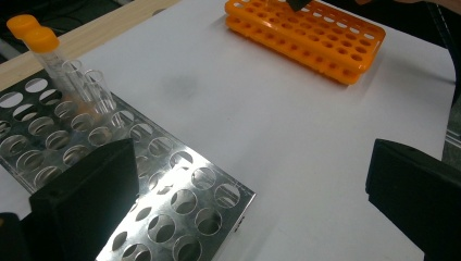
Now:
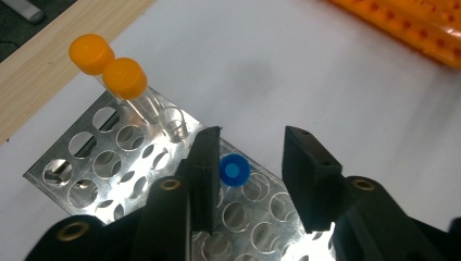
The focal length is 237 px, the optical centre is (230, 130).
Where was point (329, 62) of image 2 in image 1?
[246, 78]
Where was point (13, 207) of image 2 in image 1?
out of view
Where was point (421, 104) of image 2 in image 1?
[322, 109]
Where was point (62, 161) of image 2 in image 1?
out of view
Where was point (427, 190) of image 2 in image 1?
[325, 174]
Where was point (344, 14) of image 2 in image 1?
[262, 49]
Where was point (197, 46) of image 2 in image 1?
[140, 65]
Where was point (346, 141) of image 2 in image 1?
[254, 134]
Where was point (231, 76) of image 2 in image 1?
[163, 85]
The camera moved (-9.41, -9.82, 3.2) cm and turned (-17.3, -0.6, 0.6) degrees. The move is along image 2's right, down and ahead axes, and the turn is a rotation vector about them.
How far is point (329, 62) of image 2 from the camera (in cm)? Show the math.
Same point in image 1: (246, 78)
Lens distortion: small
Without the rotation = (246, 78) rotated by (17.3, 0.6, -0.6) degrees = (250, -5)
Parallax in x = 250 - 329 = -79 px
Pixels from centre = 250 - 230 = 20 px
Depth = (focal length * move right - pixels from centre * move ahead) / parallax = (237 * (-9.41) - 20 * 3.2) / (-79) = (-2230.17 - 64) / (-79) = -2294.17 / (-79) = 29.0 cm
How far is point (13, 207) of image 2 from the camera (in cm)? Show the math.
Same point in image 1: out of view, so can't triangulate
Depth ≈ 21.7 cm
